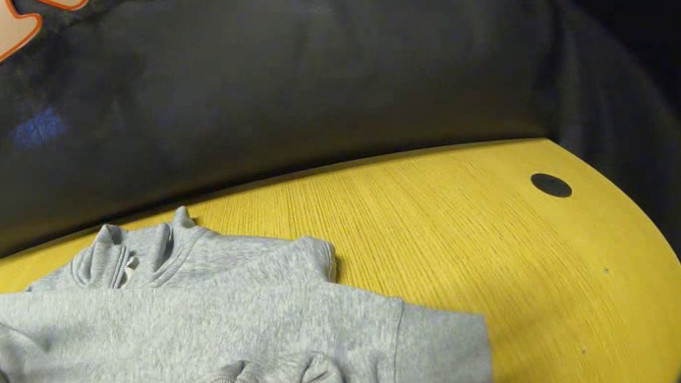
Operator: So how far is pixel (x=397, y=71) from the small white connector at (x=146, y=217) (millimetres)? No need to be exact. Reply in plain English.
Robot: I can't see the small white connector here.
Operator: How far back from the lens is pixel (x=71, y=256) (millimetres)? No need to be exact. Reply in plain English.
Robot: In this image, the depth of pixel (x=71, y=256) is roughly 322 millimeters.
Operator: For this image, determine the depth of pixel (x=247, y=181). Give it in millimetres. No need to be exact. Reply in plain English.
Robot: The picture puts pixel (x=247, y=181) at a depth of 440 millimeters.
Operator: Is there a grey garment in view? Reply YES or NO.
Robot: YES
